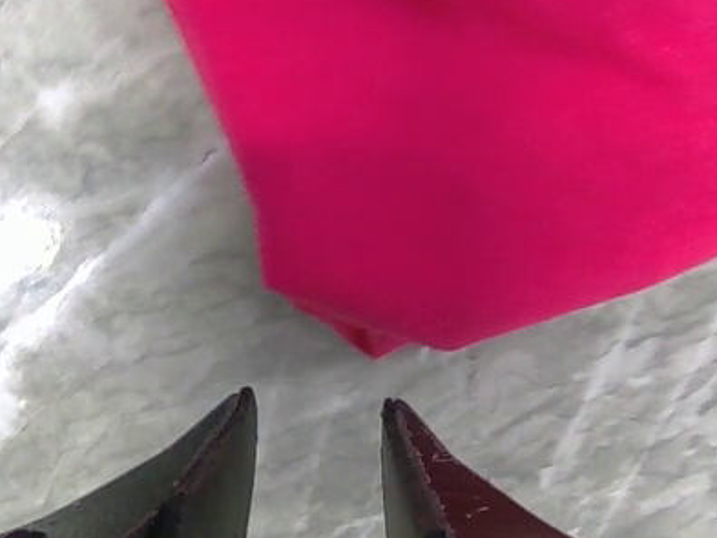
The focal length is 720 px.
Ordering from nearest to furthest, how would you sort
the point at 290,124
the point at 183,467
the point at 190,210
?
the point at 183,467, the point at 290,124, the point at 190,210

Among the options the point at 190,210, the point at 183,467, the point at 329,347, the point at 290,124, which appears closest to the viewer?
the point at 183,467

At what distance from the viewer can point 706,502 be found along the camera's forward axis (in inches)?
8.95

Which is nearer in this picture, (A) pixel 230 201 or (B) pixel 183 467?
(B) pixel 183 467

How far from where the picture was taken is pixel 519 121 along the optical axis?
0.420ft

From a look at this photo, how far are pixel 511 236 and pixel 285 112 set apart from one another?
46 millimetres

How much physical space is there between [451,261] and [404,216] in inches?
0.48

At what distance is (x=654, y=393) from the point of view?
0.202 m

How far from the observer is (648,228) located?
13.6 centimetres

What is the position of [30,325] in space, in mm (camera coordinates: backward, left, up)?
(-149, 70, -12)

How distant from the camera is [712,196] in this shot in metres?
0.136

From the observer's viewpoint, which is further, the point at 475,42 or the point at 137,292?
the point at 137,292

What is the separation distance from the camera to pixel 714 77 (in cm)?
13.0

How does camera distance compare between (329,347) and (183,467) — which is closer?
(183,467)

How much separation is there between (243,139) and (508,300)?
5.6cm

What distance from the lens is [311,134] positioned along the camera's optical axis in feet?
0.408

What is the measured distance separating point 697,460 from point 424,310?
136mm

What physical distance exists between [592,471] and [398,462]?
0.122m

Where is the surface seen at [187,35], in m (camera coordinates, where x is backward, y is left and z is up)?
(-0.125, 0.029, 0.040)

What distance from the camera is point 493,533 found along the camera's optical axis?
78 mm

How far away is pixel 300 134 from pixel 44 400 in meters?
0.086

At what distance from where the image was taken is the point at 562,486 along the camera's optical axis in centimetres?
20.8

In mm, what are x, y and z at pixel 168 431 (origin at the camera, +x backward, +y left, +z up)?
(-167, 45, -39)
